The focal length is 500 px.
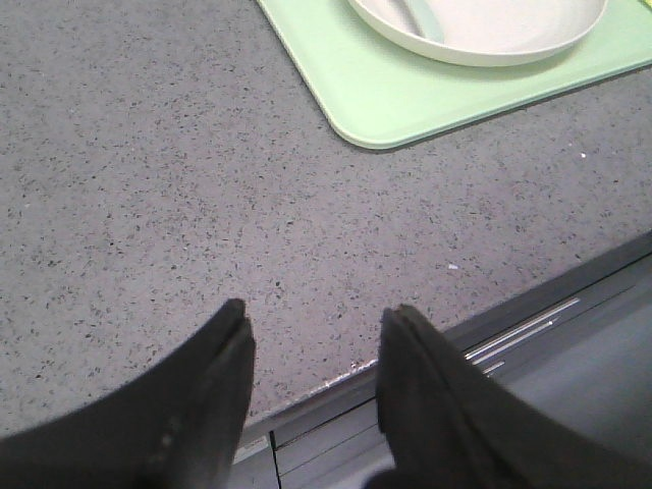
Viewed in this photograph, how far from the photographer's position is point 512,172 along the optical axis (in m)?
0.336

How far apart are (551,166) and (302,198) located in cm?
17.1

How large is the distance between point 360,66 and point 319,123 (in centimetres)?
6.4

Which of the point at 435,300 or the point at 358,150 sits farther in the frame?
the point at 358,150

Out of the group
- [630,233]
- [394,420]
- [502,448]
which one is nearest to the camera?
[502,448]

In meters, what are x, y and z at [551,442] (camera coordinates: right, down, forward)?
(0.030, 0.030, 0.068)

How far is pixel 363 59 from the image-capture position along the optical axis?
1.258 ft

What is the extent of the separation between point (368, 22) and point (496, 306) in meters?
0.232

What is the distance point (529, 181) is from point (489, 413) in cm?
28.5

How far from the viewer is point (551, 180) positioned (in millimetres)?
334

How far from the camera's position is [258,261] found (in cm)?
29.0

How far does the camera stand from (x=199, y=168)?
32.4 cm

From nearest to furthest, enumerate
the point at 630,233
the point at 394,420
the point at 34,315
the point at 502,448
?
the point at 502,448
the point at 394,420
the point at 34,315
the point at 630,233

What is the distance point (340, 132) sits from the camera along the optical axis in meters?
0.335

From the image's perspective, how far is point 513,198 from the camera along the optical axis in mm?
324

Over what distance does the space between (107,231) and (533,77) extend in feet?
1.049

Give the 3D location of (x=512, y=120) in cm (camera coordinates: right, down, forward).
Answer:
(13.4, -7.3, 36.1)

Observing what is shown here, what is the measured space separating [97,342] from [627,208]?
1.071 feet

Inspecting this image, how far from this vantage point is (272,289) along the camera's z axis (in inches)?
11.08

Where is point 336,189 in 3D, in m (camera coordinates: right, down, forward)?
(0.006, -0.021, 0.321)

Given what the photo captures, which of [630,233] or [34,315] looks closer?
[34,315]

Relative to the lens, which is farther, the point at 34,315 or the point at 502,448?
the point at 34,315

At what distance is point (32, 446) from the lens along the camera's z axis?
62 millimetres
